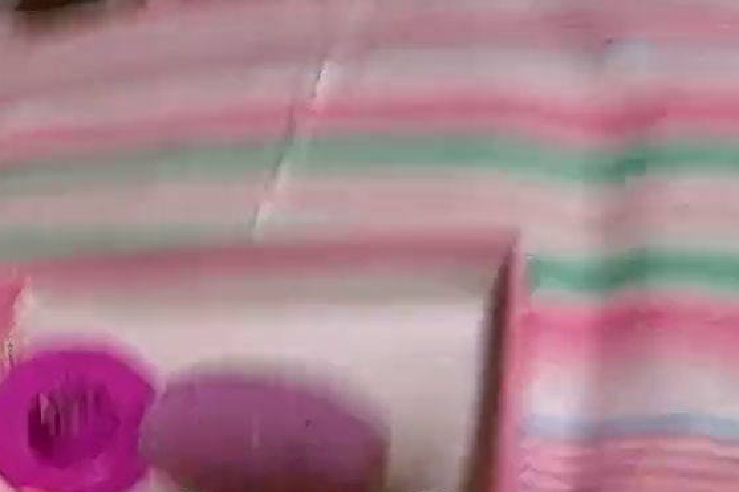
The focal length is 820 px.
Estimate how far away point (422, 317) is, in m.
0.24
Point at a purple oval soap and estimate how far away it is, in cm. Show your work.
Location: (220, 430)
Opposite edges: (141, 434), (385, 434)
Apparent size = 385 - 141 = 244 px
Physical size: about 7.4 cm
Depth = focal length * physical size / apparent size = 820 * 7.4 / 244 = 24.9 cm
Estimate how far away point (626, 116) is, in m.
0.27
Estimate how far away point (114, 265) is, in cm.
27.9
